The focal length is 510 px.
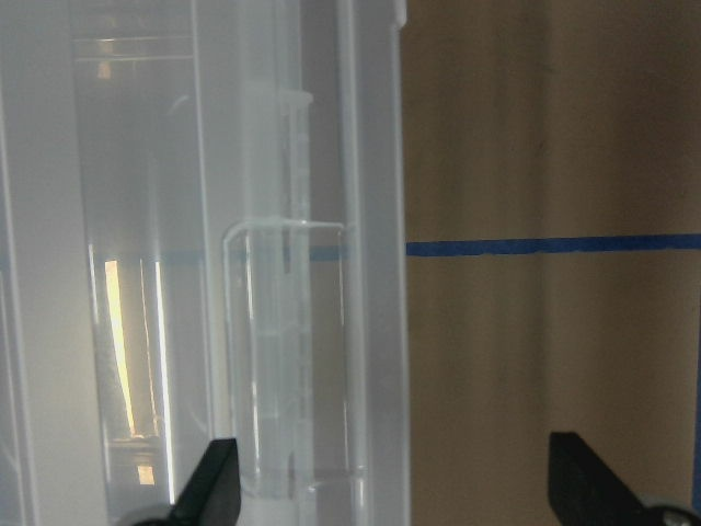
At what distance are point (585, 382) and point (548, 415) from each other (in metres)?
0.034

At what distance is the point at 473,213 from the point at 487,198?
1.3 centimetres

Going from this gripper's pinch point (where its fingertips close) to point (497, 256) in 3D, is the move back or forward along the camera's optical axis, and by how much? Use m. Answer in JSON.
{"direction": "forward", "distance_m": 0.182}

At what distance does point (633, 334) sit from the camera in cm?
34.8

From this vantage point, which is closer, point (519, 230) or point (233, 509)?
point (233, 509)

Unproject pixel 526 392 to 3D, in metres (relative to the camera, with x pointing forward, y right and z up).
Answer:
(0.351, 0.119, -0.089)

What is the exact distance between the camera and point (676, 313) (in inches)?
13.66

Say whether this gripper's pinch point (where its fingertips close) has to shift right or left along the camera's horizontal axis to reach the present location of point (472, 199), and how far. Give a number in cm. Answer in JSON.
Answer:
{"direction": "right", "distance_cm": 6.8}

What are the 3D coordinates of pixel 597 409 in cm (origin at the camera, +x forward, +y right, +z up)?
(35.2, 16.9, -10.1)

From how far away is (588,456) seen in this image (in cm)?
12.8

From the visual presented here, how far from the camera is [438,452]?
354 millimetres

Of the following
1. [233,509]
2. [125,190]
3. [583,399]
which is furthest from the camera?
[583,399]

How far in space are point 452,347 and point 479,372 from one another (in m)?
0.025

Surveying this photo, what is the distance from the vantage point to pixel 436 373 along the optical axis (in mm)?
349

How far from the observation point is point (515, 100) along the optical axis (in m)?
0.333

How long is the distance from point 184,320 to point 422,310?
0.158 meters

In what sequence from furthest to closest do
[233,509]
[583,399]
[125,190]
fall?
[583,399], [125,190], [233,509]

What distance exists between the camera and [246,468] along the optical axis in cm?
24.8

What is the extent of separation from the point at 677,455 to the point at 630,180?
0.196 metres

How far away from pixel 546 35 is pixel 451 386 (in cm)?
24.0

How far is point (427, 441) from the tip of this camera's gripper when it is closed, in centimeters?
20.8

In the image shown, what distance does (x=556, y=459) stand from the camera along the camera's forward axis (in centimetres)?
13.9

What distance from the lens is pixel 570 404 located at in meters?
0.352

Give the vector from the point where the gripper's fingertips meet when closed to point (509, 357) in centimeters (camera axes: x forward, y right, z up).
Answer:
(18.8, 9.6, -0.7)

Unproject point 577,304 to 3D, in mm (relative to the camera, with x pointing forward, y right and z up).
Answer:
(346, 153, -28)

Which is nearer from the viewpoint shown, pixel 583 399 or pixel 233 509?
pixel 233 509
